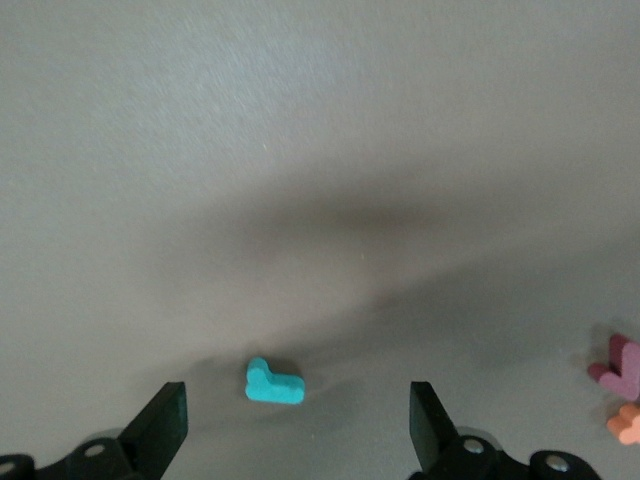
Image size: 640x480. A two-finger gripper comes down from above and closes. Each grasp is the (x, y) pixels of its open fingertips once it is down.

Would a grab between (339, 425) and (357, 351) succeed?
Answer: No

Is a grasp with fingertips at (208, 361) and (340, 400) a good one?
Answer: Yes

